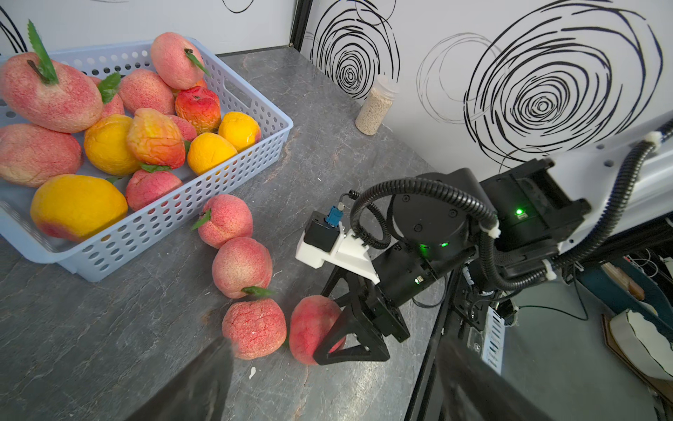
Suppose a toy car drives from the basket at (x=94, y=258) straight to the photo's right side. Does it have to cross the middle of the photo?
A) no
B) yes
B) yes
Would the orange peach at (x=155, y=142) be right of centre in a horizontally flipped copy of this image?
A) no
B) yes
B) yes
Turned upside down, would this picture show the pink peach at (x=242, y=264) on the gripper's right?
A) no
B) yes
B) yes
